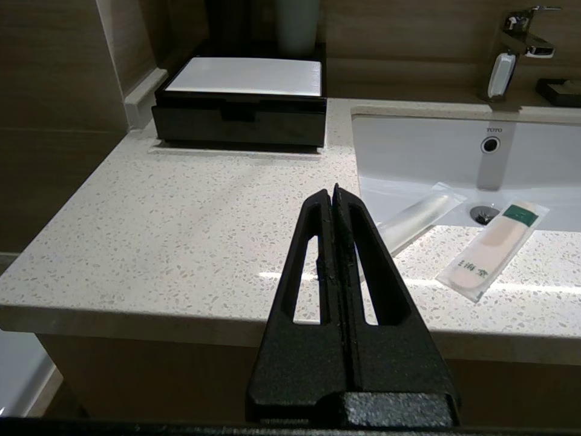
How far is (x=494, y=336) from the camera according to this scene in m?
0.30

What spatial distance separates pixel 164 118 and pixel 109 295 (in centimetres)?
25.1

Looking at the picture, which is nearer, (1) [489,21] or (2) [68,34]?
(2) [68,34]

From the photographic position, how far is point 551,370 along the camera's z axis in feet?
1.04

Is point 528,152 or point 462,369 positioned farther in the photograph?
point 528,152

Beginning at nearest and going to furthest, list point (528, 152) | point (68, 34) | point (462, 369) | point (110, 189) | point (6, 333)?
point (462, 369) → point (110, 189) → point (68, 34) → point (6, 333) → point (528, 152)

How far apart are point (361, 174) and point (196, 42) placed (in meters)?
0.38

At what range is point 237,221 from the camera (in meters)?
0.40

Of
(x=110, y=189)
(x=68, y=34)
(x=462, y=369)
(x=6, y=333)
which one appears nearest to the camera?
(x=462, y=369)

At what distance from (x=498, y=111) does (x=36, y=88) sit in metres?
0.68

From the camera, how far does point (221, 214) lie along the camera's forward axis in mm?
408

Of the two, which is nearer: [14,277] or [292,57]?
[14,277]

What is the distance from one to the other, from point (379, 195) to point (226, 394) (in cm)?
39.7

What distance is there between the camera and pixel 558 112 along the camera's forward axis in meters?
0.61

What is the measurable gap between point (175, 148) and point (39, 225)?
0.34m

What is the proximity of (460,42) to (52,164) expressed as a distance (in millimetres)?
685

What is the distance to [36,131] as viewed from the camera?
573mm

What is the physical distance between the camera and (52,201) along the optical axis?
651mm

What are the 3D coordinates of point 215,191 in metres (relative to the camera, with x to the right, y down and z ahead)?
(-0.084, -0.030, 0.442)

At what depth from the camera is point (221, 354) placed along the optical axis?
35.1 centimetres

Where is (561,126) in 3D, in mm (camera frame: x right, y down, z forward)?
(425, -143, 606)

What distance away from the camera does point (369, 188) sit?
67.2 cm

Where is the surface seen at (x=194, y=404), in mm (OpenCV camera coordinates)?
(-102, 199, 418)
